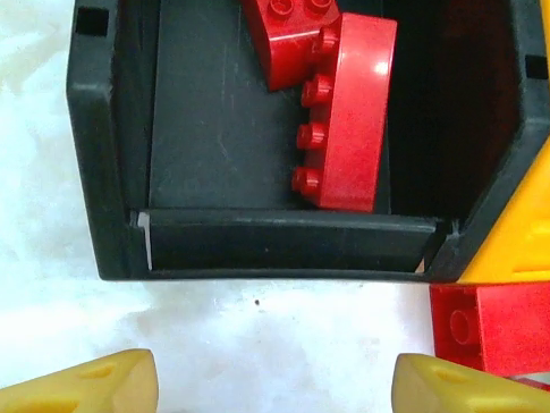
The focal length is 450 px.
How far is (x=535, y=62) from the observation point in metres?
0.119

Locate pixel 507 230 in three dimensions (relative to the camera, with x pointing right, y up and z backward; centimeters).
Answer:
(7.3, -0.8, -14.0)

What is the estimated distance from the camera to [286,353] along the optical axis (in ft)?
0.562

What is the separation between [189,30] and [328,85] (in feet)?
0.232

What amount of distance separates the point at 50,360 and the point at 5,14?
0.133 meters

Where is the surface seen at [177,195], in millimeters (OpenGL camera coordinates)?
(-37, 4, -171)

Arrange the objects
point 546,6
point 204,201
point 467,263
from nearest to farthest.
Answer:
point 546,6, point 467,263, point 204,201

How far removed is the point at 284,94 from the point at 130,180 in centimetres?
8.6

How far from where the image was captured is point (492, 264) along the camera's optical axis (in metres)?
0.151

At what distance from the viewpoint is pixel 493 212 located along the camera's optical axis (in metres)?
0.135

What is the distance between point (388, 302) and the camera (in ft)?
0.600

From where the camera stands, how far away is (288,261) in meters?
0.145

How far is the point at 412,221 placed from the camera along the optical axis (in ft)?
0.463

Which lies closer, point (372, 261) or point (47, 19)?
point (372, 261)

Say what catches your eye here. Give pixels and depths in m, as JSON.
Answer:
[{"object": "red brick", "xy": [500, 327], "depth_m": 0.156}, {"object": "black bin", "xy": [103, 163], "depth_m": 0.108}]

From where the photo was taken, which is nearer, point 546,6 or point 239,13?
point 546,6

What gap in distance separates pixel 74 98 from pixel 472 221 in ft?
0.378

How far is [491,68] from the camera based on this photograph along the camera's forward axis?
0.128m
